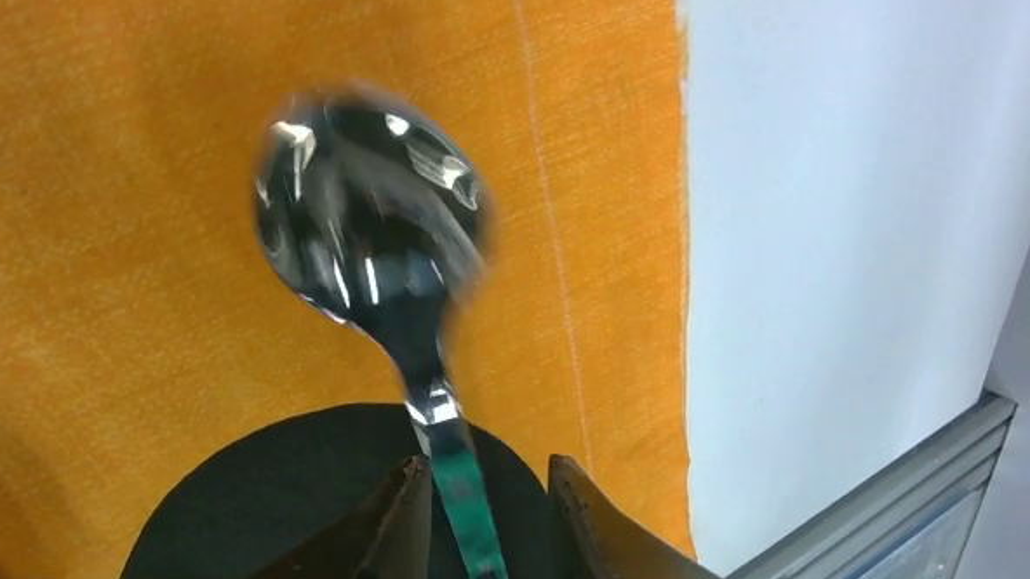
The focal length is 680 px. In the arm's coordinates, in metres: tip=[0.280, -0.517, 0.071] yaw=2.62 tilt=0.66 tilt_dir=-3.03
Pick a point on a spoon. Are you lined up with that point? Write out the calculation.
Spoon: at (373, 211)
Where the gripper would land, going straight down: (397, 388)
Error right in the picture ≈ -0.021 m
Error up in the picture ≈ 0.061 m
Picture right, in the arm's axes = (cos(yaw), sin(yaw)) = (cos(2.62), sin(2.62)) = (-0.867, 0.498)
Picture up, in the arm's axes = (-sin(yaw), cos(yaw)) = (-0.498, -0.867)
Move = error right * picture right + error up * picture up = -0.021 * (-0.867, 0.498) + 0.061 * (-0.498, -0.867) = (-0.012, -0.063) m
New position = tip + move = (0.280, -0.517) + (-0.012, -0.063) = (0.268, -0.580) m
Length of the move = sqrt((-0.012)^2 + (-0.063)^2) = 0.064 m
Lined up (within 0.02 m)? 0.064 >= 0.02, so no
